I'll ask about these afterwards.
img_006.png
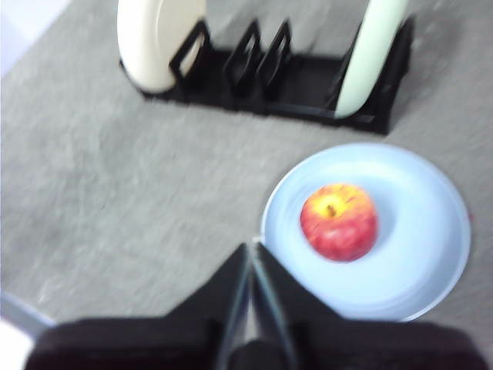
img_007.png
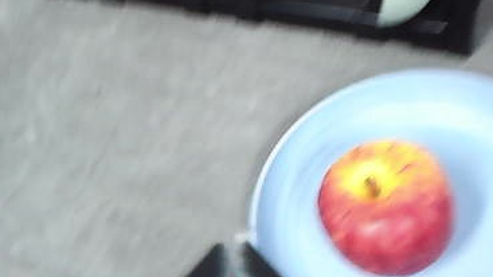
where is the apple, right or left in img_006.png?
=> right
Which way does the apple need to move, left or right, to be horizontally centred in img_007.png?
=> left
